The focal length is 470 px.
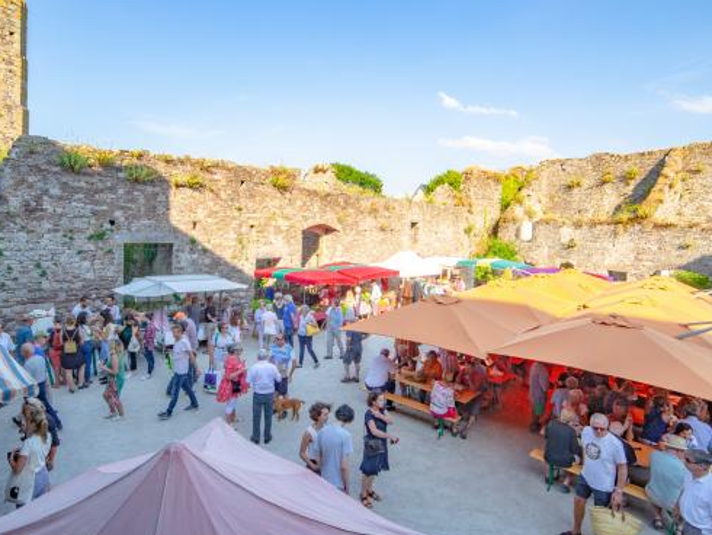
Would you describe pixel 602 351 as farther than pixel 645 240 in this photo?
No

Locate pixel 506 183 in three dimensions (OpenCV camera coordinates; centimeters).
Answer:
(830, -469, 2656)

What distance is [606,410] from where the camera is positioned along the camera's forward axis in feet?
22.3

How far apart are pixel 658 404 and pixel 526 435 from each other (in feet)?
6.49

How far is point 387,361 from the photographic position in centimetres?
808

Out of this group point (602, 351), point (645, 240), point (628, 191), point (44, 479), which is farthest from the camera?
point (628, 191)

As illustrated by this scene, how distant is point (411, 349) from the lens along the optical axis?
943cm

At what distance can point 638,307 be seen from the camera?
813cm

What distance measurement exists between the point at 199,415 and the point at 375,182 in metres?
51.4

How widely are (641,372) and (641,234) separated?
1786 cm

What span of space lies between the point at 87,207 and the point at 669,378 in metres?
12.0

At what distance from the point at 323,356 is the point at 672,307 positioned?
7207mm

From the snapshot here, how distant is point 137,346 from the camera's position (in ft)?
30.4

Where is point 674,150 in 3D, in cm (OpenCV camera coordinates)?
(1571, -583, 2404)

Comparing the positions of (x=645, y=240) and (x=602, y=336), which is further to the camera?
(x=645, y=240)

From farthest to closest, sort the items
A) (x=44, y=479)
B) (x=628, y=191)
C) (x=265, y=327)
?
(x=628, y=191) → (x=265, y=327) → (x=44, y=479)

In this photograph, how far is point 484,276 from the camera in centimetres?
2211

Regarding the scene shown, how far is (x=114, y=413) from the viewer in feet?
24.5

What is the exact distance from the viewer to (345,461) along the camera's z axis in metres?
4.83

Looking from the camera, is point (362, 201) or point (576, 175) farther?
point (576, 175)

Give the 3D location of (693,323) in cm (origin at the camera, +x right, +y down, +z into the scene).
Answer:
(491, 80, 720)

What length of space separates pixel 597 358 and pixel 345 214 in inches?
491

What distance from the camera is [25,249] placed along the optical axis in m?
10.4
